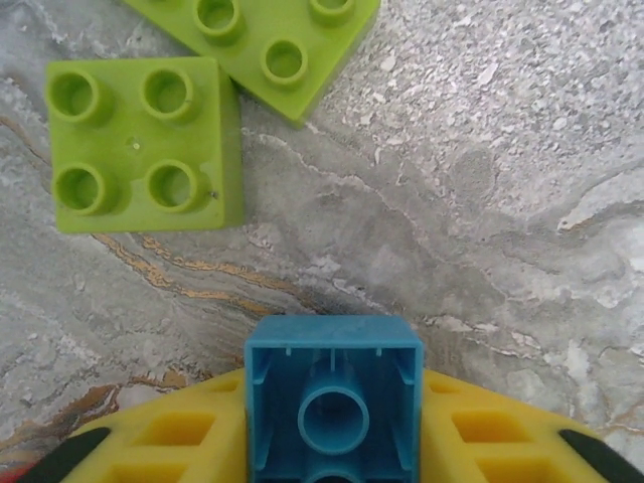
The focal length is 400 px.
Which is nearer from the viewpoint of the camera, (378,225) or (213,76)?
(213,76)

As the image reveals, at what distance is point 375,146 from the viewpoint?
9.1cm

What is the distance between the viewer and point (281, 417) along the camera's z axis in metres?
0.082

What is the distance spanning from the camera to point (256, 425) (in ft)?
0.241

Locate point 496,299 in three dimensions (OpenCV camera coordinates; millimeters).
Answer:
(40, 14, 94)

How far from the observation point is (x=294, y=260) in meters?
0.093

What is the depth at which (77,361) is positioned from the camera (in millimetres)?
94

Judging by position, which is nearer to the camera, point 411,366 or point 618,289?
point 411,366

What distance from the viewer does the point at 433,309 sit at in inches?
3.69

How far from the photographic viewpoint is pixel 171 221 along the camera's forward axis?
0.073 m

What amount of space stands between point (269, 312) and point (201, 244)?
0.023 metres

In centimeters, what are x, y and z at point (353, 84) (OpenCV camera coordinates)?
(0.6, -3.6, 9.0)

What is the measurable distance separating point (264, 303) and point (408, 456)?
4.4 cm

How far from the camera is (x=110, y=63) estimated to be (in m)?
0.071

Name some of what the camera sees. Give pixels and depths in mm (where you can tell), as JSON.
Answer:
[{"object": "marble table", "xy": [483, 232], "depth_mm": 93}, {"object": "light blue lego", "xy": [334, 397]}]

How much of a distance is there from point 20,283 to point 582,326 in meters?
0.135

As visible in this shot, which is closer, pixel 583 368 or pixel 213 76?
pixel 213 76

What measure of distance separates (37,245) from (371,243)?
7.9 centimetres
